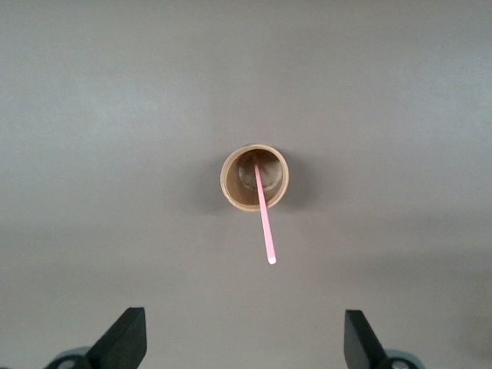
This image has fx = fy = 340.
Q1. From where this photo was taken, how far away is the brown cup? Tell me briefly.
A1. 0.51 metres, roughly.

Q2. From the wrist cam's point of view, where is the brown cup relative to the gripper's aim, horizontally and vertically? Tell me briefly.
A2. 0.03 metres left and 0.04 metres up in the tool frame.

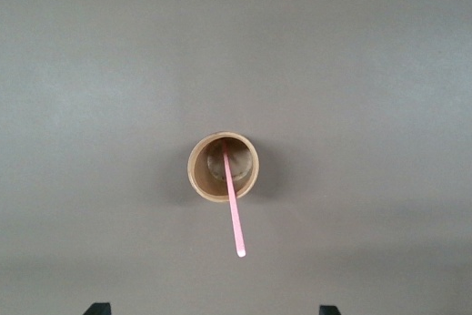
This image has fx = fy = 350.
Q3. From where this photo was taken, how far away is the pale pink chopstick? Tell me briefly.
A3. 0.34 metres, roughly.

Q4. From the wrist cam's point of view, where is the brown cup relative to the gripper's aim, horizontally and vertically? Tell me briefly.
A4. 0.02 metres right and 0.04 metres up in the tool frame.

